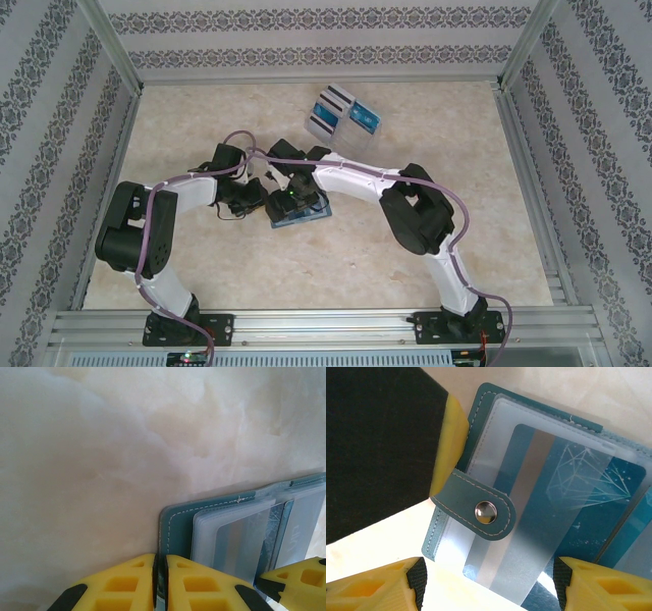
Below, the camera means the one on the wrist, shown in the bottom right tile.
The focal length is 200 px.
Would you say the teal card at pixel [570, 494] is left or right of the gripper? right
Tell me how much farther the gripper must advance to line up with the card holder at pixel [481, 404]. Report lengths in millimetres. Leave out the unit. 36
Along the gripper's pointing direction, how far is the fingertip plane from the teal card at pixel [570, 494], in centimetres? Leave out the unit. 0.9
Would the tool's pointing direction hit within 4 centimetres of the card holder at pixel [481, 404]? nope
